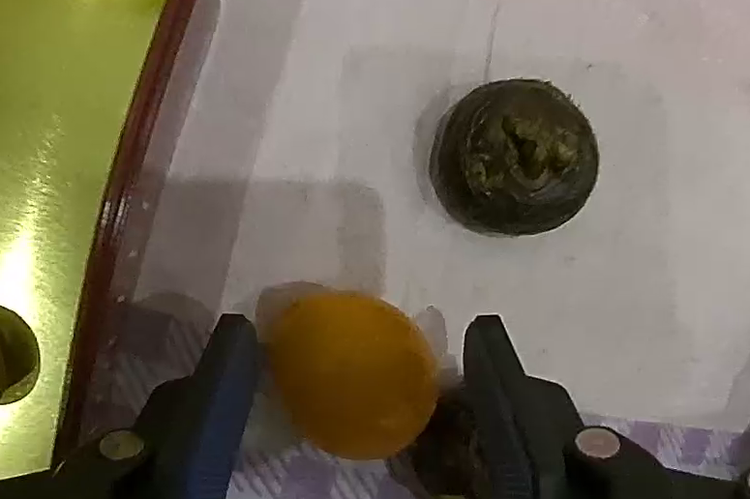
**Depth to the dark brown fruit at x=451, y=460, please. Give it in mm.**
130 mm.

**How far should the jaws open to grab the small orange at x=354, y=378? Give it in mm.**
34 mm.

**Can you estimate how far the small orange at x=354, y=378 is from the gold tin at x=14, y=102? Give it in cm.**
11 cm.

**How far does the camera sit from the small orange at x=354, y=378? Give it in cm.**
12 cm.

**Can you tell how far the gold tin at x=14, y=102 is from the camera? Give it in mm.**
133 mm.

